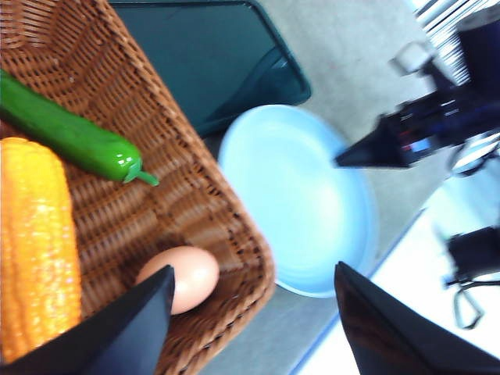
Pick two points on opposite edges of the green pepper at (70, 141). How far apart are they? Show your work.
Real size ≈ 3.1 cm
Opposite edges: (62, 157), (84, 117)
Size in the image = √((84 - 62)² + (157 - 117)²) = 46 px
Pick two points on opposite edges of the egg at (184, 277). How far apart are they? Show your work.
Real size ≈ 4.4 cm
Opposite edges: (158, 254), (207, 297)
Size in the image = √((207 - 158)² + (297 - 254)²) = 65 px
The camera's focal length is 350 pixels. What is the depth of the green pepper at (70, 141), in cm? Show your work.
Depth = focal length × real size / size in the image = 350 × 3.1 / 46 = 23.6 cm
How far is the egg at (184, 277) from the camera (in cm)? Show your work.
Depth = focal length × real size / size in the image = 350 × 4.4 / 65 = 23.7 cm
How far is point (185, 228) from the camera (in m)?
0.280
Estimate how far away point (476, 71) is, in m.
0.322
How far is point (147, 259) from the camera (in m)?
0.267
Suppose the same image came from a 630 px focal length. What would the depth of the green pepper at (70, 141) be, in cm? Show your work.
Depth = focal length × real size / size in the image = 630 × 3.1 / 46 = 42.5 cm
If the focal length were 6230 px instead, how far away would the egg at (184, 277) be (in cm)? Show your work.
Depth = focal length × real size / size in the image = 6230 × 4.4 / 65 = 421.7 cm
